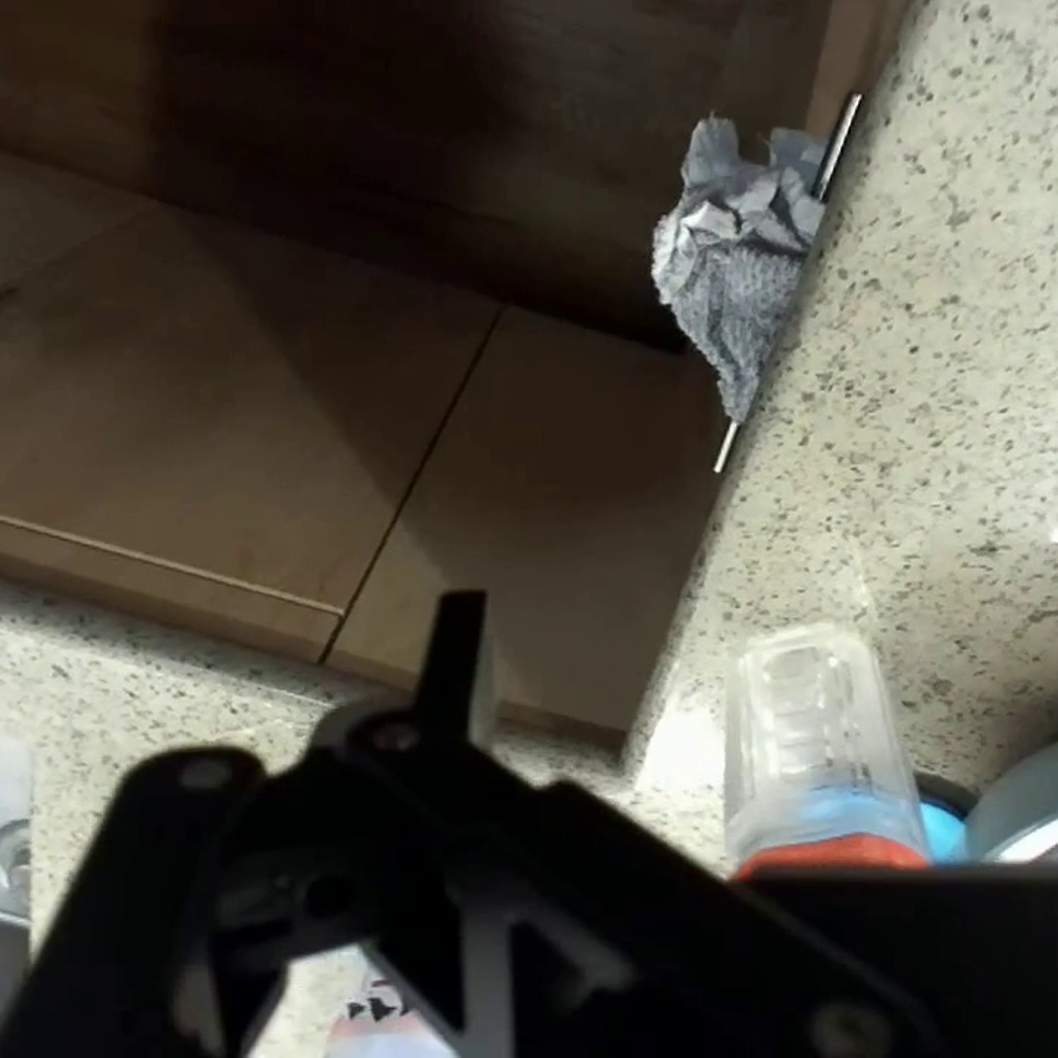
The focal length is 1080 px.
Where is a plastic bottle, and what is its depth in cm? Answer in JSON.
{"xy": [823, 788], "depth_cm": 43.3}
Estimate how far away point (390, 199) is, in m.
1.299
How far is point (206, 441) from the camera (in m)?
0.823
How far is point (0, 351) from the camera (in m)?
0.853
